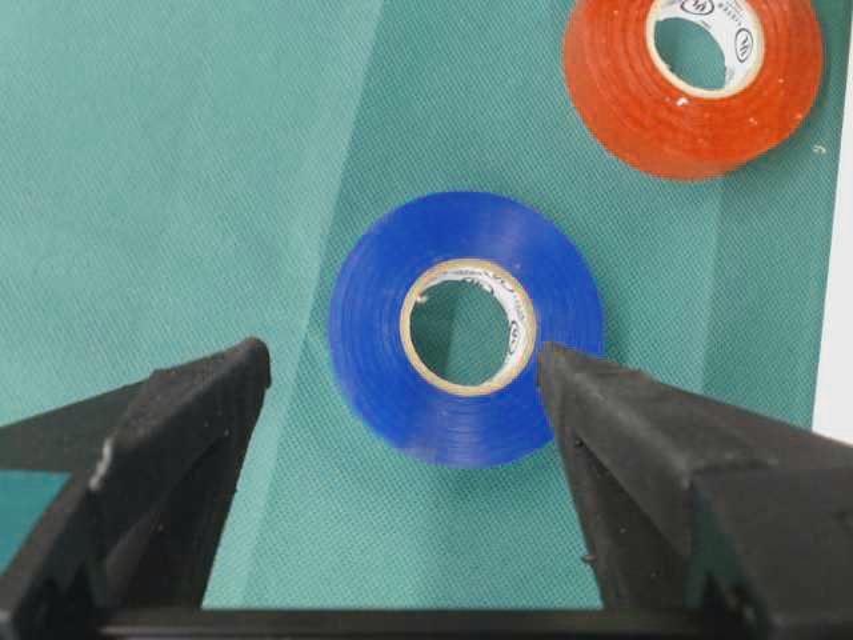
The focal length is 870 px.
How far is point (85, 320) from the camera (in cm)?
23.4
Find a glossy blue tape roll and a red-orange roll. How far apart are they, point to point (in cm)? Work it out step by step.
Glossy blue tape roll: pixel (487, 240), depth ≈ 23.5 cm
Red-orange roll: pixel (673, 130), depth ≈ 24.7 cm
Gap across the image ≈ 6.3 cm
Depth gap = 24.7 - 23.5 = 1.2 cm
Total distance = √(gap across the image² + depth gap²) = √(6.3² + 1.2²) = 6.4 cm
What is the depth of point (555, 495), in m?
0.246
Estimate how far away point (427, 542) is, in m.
0.239
